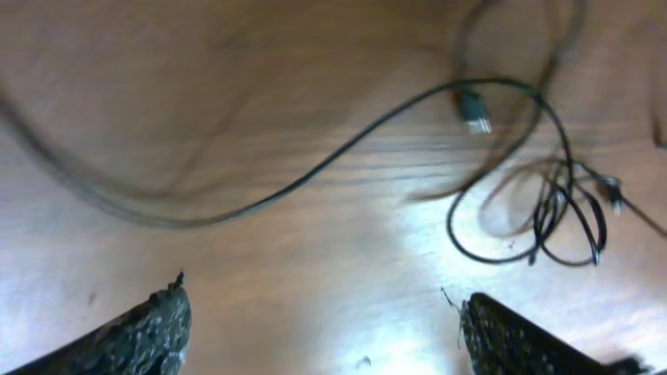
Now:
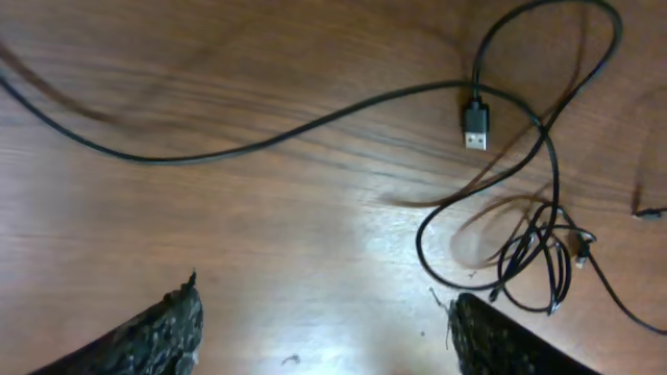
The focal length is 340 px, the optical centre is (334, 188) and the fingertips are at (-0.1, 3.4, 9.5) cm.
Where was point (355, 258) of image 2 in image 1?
[397, 258]
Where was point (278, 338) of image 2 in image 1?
[347, 344]
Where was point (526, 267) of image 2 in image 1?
[559, 225]
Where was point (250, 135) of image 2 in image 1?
[283, 177]
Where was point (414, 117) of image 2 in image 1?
[417, 122]
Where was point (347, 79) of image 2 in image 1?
[352, 107]
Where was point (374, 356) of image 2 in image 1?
[438, 344]
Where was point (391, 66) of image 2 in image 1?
[387, 85]
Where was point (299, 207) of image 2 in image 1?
[336, 226]
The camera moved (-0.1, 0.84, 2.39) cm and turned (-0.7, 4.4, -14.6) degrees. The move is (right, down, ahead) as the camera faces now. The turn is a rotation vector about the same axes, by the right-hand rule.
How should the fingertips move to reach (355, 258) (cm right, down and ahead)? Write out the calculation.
Match in image 1: (397, 258)
Lens distortion: small
With the camera's turn undone = (397, 258) rotated by (0.7, -4.4, 14.6) degrees = (352, 263)
Shift in y = 263 − 258 = 5 px, too small to triangulate
Depth by eye ≈ 24.2 cm
Right of the camera = (x − centre x) × depth ÷ focal length = (355 − 334) × 24.2 ÷ 340 = 1.5 cm
Down from the camera = (y − centre y) × depth ÷ focal length = (258 − 188) × 24.2 ÷ 340 = 5.0 cm
From the fingertips = (right, down, depth) − fingertips = (1.5, 5.0, 24.2) − (-0.1, 3.4, 9.5) = (1.6, 1.6, 14.7) cm
Between the fingers? no
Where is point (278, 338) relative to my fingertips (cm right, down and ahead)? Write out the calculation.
Match in image 1: (347, 344)
Lens distortion: small
With the camera's turn undone = (347, 344) rotated by (0.7, -4.4, 14.6) degrees = (282, 335)
Shift in x = 282 − 278 = 4 px, too small to triangulate
Depth by eye ≈ 26.4 cm
Right of the camera = (x − centre x) × depth ÷ focal length = (278 − 334) × 26.4 ÷ 340 = -4.3 cm
Down from the camera = (y − centre y) × depth ÷ focal length = (338 − 188) × 26.4 ÷ 340 = 11.6 cm
From the fingertips = (right, down, depth) − fingertips = (-4.3, 11.6, 26.4) − (-0.1, 3.4, 9.5) = (-4.2, 8.2, 16.9) cm
Between the fingers? no
